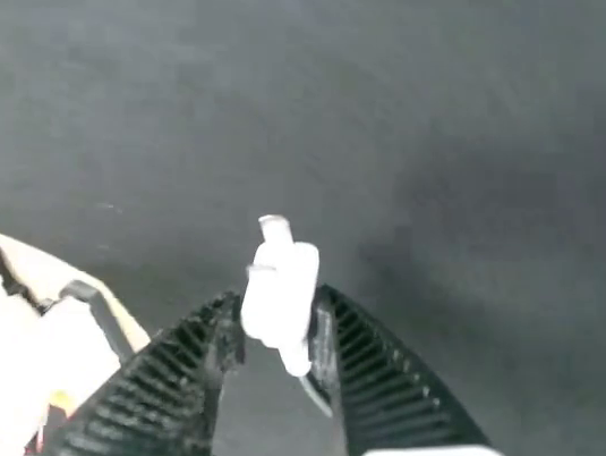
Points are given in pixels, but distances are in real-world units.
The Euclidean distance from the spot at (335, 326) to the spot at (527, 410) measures 93 mm.
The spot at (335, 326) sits 116 mm from the camera.
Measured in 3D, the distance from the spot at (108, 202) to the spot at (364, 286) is 94 mm.
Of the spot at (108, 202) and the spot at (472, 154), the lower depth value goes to the spot at (472, 154).
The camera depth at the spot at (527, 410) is 171 mm.
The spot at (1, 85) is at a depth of 163 mm.
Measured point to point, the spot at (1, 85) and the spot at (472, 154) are 145 mm apart.
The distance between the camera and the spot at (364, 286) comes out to 164 mm.
